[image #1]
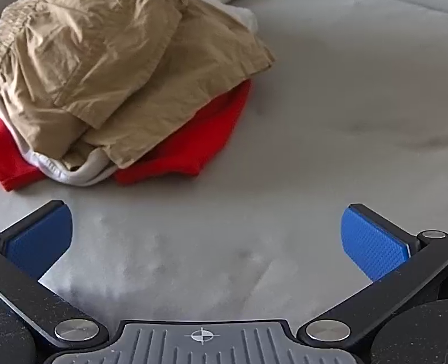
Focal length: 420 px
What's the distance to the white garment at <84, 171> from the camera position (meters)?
0.352 m

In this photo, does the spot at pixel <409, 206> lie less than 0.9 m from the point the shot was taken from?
yep

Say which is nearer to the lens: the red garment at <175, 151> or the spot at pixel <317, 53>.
the red garment at <175, 151>

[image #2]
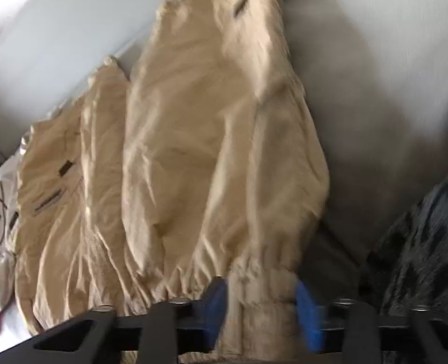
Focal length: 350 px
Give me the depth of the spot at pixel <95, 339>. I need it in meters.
0.072 m

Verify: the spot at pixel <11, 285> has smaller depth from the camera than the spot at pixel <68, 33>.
yep

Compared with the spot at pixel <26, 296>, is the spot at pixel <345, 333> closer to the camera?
yep

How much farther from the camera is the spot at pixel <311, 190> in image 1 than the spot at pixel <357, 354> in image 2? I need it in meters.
0.318 m

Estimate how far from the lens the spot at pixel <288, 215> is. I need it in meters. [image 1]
0.366 m

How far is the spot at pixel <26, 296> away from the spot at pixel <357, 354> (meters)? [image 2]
0.498 m

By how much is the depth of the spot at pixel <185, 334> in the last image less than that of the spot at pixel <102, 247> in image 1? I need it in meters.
0.264 m

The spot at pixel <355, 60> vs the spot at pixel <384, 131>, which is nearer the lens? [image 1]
the spot at pixel <384, 131>

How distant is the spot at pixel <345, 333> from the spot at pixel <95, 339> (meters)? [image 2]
0.060 m

